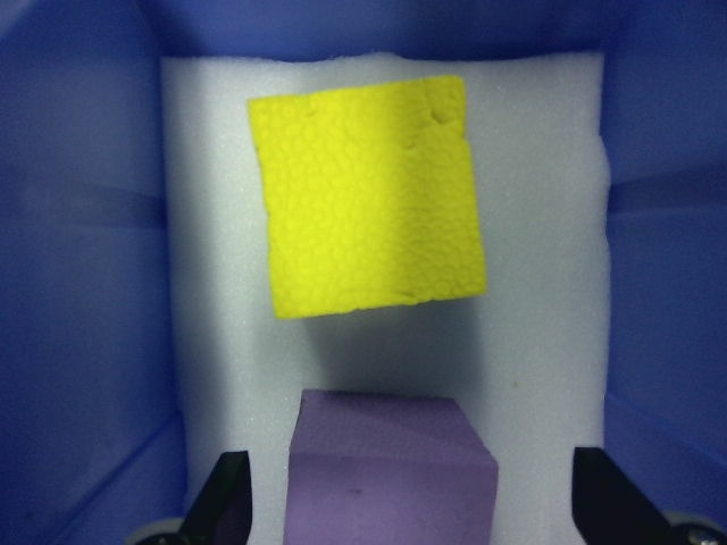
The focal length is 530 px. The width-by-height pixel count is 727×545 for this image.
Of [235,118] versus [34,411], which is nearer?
[34,411]

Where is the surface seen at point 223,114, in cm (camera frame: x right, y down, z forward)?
(-5.3, -5.8, 19.3)

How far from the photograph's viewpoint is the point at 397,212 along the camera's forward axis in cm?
13.8

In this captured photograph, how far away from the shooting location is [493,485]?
0.482 ft

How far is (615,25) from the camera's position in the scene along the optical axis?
0.189 meters

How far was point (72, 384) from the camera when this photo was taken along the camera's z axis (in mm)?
132

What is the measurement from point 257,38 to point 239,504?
153mm

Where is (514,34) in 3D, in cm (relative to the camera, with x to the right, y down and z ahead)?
(5.3, -8.7, 19.2)

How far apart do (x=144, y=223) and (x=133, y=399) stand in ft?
0.190

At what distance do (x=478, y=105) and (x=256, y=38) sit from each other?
85mm

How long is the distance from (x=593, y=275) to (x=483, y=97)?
0.262 feet

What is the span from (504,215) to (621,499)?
0.363ft

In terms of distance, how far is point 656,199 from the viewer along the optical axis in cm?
17.5

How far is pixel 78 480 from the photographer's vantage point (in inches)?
5.22

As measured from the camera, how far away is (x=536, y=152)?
0.651ft

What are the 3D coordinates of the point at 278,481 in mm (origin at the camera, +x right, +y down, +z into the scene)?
(-34, 79, 199)

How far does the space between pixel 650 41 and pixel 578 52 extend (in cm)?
2.9

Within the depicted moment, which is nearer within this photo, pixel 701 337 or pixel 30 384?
pixel 30 384

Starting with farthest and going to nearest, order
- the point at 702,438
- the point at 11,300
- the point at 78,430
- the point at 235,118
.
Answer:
the point at 235,118 > the point at 702,438 > the point at 78,430 > the point at 11,300

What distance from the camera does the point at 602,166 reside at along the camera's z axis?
200mm

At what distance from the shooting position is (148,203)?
0.180 metres

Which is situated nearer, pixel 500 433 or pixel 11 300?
pixel 11 300

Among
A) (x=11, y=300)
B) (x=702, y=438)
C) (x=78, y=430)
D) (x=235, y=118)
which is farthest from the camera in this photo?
(x=235, y=118)
